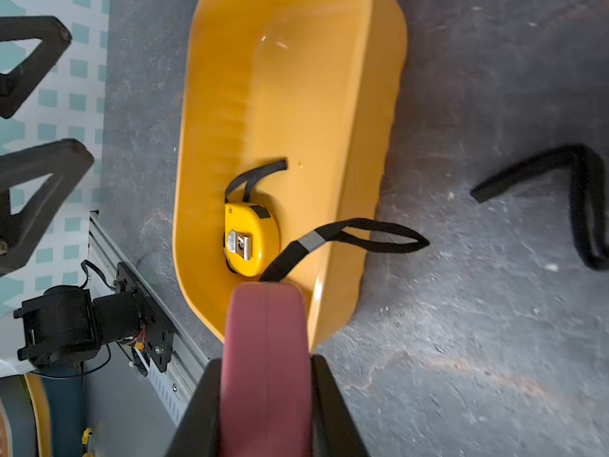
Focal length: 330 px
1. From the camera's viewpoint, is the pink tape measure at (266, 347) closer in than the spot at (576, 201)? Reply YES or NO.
YES
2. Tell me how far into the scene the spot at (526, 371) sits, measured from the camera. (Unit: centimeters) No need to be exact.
18 cm
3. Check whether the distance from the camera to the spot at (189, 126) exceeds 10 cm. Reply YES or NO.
YES
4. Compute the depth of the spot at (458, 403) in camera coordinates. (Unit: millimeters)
207 mm
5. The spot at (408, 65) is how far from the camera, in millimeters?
202 mm
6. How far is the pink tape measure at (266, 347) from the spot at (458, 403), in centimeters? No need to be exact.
17 cm
